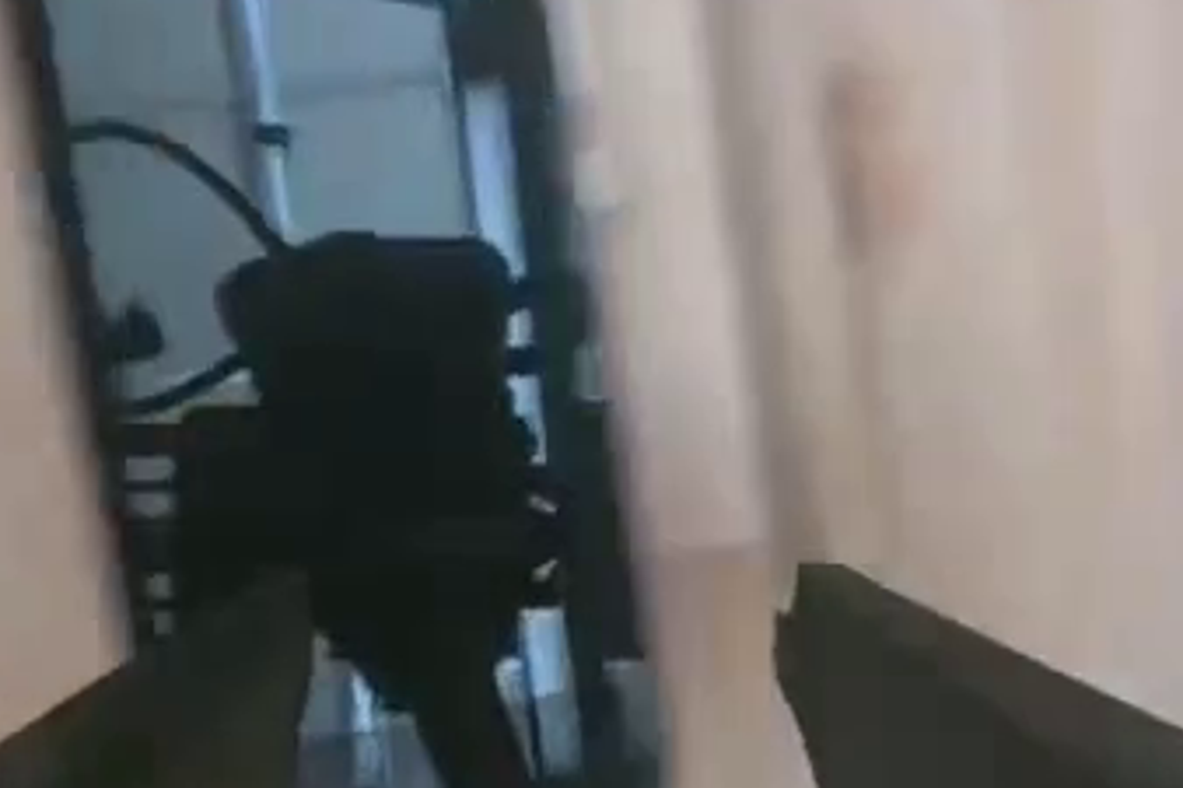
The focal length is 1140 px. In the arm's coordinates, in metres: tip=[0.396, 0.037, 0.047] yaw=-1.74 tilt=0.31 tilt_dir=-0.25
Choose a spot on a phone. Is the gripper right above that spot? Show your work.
Phone: at (313, 306)
Going straight down, the gripper lands at: (510, 539)
Error right in the picture ≈ -0.026 m
Error up in the picture ≈ 0.031 m
Picture right, in the arm's axes = (cos(yaw), sin(yaw)) = (cos(-1.74), sin(-1.74)) = (-0.168, -0.986)
Picture up, in the arm's axes = (-sin(yaw), cos(yaw)) = (0.986, -0.168)
Move = error right × picture right + error up × picture up = -0.026 × (-0.168, -0.986) + 0.031 × (0.986, -0.168) = (0.035, 0.020) m
New position = tip + move = (0.396, 0.037) + (0.035, 0.020) = (0.431, 0.057) m
Distance to move = √(0.035² + 0.020²) = 0.040 m
Lined up (within 0.02 m)? 0.040 ≥ 0.02, so no
